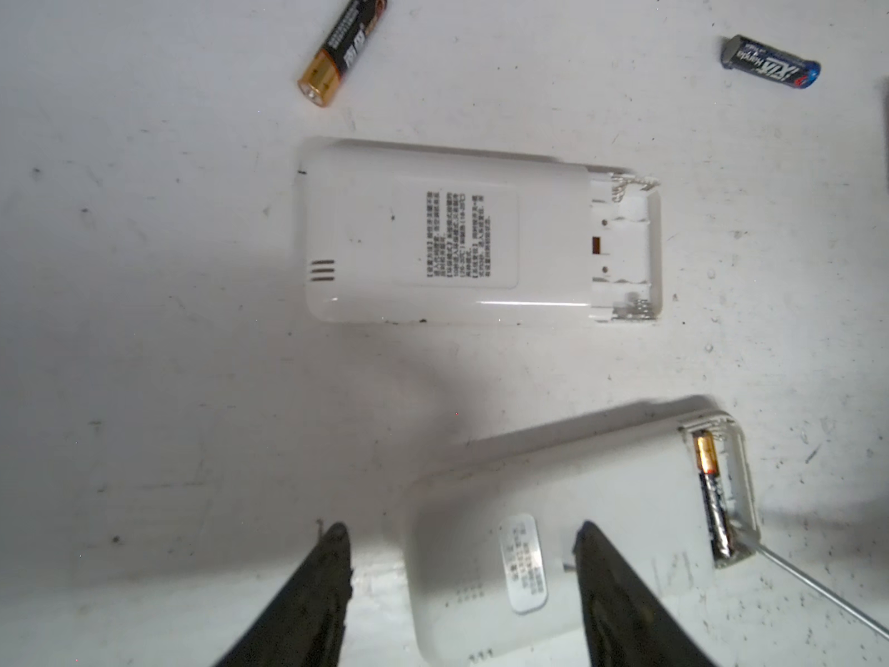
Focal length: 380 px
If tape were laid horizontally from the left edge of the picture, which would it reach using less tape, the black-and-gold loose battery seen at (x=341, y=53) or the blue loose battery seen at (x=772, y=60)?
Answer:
The black-and-gold loose battery.
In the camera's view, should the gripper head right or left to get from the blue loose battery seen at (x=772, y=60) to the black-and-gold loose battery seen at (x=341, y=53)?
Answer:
Left.
